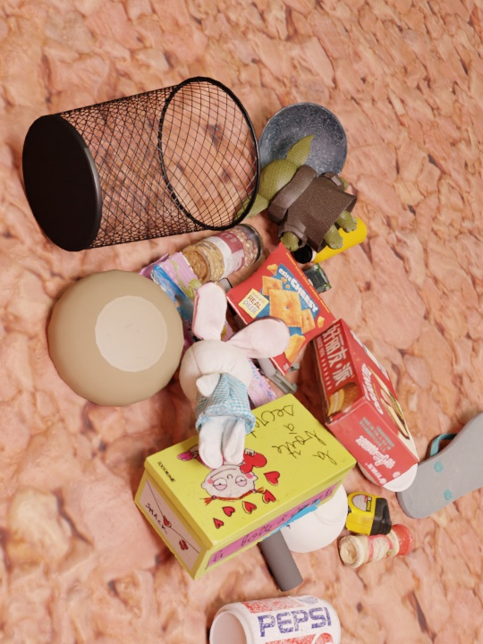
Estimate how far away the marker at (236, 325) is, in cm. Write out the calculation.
Edges: (219, 280), (270, 380)
Real span across the view ≈ 14.3 cm
Apparent span = √((270 − 219)² + (380 − 280)²) = 112 px
Focal length ≈ 820 px
Depth = focal length × real span / apparent span = 820 × 14.3 / 112 = 104.7 cm
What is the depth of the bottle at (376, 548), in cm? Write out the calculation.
Edges: (338, 554), (413, 537)
Real span across the view ≈ 10.0 cm
Apparent span = √((413 − 338)² + (554 − 537)²) = 77 px
Depth = focal length × real span / apparent span = 820 × 10.0 / 77 = 106.5 cm
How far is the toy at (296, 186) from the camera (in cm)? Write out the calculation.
Edges: (271, 161), (339, 249)
Real span across the view ≈ 15.4 cm
Apparent span = √((339 − 271)² + (249 − 161)²) = 111 px
Depth = focal length × real span / apparent span = 820 × 15.4 / 111 = 113.8 cm
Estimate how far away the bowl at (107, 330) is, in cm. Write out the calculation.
Edges: (47, 339), (184, 339)
Real span across the view ≈ 14.9 cm
Apparent span = 184 − 47 = 137 px
Depth = focal length × real span / apparent span = 820 × 14.9 / 137 = 89.2 cm
